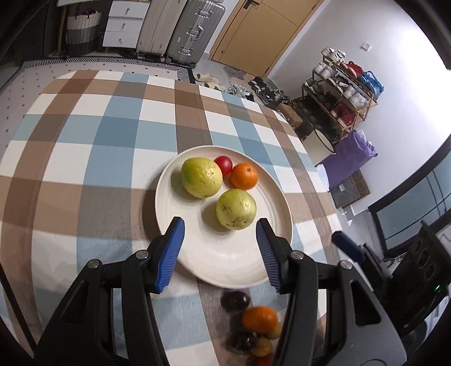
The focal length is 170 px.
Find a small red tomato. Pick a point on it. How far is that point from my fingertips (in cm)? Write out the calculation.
Where the fingertips would meet: pixel (220, 221), depth ≈ 13.1 cm
Small red tomato: pixel (224, 163), depth ≈ 28.2 cm
Ahead = object depth - fingertip depth = 28.2 - 13.1 = 15.1 cm
Right of the fingertips ≈ 0.7 cm
Down from the fingertips ≈ -5.6 cm
Distance = √(ahead² + right² + down²) = √(15.1² + 0.7² + (-5.6)²) = 16.1 cm
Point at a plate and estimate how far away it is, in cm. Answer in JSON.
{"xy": [224, 257], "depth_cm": 22.2}
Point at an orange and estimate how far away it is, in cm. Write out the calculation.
Position in the image: (243, 174)
Edge pixels: (236, 165), (251, 188)
Size in the image = √((251 - 236)² + (188 - 165)²) = 27 px
True size ≈ 4.5 cm
Depth = focal length · true size / size in the image = 170 · 4.5 / 27 = 28.3 cm
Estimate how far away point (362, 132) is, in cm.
118.1
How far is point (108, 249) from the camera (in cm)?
16.0
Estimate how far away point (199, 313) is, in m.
0.163
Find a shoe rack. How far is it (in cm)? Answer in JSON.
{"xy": [360, 113], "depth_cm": 121.2}
